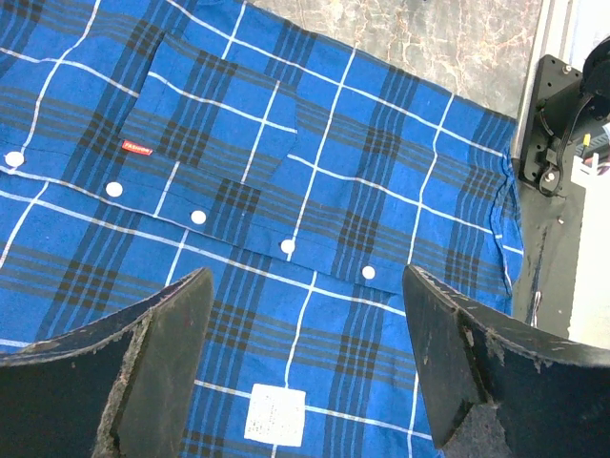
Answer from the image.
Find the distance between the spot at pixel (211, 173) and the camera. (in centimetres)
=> 35.3 cm
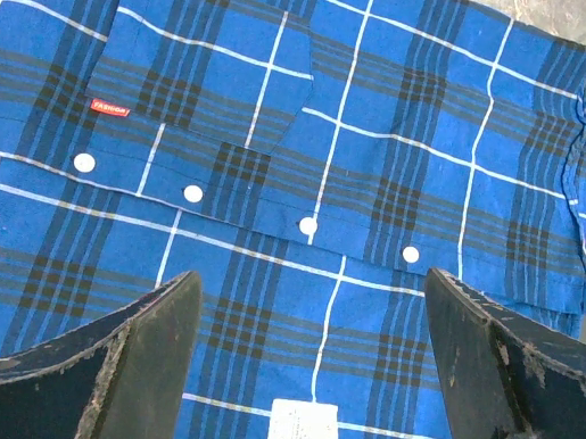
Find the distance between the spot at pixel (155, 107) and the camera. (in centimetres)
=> 33.0 cm
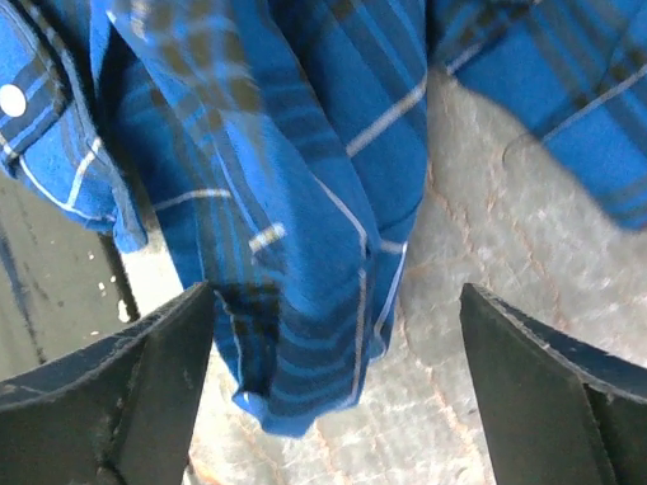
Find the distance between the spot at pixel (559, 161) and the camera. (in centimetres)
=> 21.0 cm
